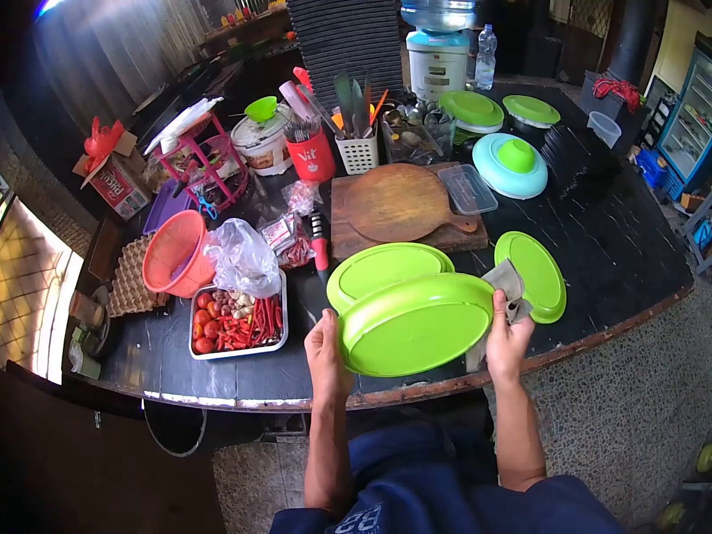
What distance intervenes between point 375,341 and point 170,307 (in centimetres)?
70.2

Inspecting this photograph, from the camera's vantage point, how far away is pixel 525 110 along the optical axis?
716mm

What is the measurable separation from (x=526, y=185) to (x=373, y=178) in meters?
0.439

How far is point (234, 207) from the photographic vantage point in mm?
843

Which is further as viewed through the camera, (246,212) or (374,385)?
(246,212)

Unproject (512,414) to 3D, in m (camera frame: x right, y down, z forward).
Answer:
(0.222, 0.218, 0.306)

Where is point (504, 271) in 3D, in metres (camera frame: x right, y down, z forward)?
(0.195, 0.006, 0.322)

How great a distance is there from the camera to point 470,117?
708 mm

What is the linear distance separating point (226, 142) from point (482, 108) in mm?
845

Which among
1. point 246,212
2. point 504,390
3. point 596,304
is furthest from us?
point 246,212

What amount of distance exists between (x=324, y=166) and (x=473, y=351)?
2.096 feet

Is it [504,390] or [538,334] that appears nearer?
[504,390]

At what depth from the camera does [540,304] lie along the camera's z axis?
491 millimetres

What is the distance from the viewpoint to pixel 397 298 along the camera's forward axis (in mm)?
330

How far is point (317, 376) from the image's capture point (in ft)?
1.118

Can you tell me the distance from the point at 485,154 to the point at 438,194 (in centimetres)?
20.7

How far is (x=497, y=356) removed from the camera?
0.317 meters

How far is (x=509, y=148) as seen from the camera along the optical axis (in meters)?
0.605

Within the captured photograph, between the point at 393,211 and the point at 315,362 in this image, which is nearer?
the point at 315,362

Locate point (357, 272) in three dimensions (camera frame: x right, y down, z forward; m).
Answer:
(0.003, 0.010, 0.517)

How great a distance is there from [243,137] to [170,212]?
0.474m

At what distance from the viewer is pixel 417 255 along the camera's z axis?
509 mm

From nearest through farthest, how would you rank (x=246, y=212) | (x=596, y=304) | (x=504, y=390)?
(x=504, y=390)
(x=596, y=304)
(x=246, y=212)
